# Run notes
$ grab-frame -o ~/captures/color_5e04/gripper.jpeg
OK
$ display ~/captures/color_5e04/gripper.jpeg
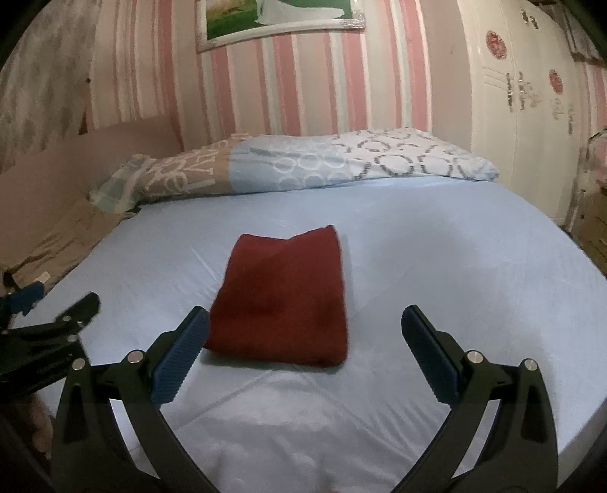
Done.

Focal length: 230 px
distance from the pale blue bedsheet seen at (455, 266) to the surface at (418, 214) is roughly 25 cm
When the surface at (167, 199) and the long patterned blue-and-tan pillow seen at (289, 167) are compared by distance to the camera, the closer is the long patterned blue-and-tan pillow seen at (289, 167).
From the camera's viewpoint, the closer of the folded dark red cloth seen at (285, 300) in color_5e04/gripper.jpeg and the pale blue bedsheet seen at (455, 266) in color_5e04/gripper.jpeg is the folded dark red cloth.
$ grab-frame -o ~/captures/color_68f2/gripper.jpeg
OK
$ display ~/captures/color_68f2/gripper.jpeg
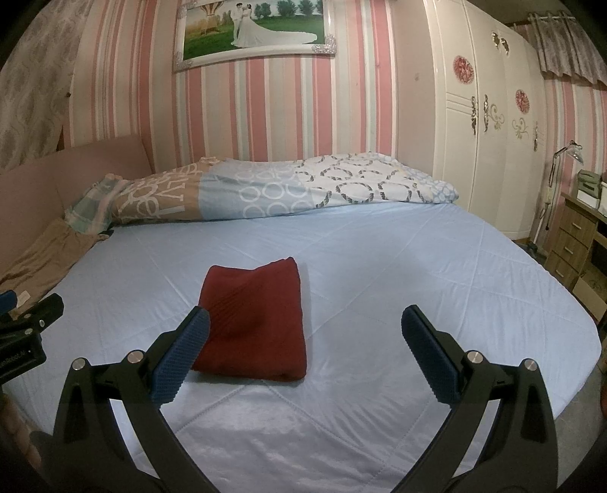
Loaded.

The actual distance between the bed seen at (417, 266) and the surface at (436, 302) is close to 16 cm.
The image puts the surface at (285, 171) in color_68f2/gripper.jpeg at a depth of 112 cm.
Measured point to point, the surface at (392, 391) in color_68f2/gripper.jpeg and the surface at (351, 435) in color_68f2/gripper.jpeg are 10 cm apart.
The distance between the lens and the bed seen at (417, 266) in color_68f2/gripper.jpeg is 60 cm.
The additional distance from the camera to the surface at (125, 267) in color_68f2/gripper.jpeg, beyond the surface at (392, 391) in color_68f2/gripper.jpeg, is 32 cm.
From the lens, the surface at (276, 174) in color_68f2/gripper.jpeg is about 106 cm away.
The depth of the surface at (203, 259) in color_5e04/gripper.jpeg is 54 cm.
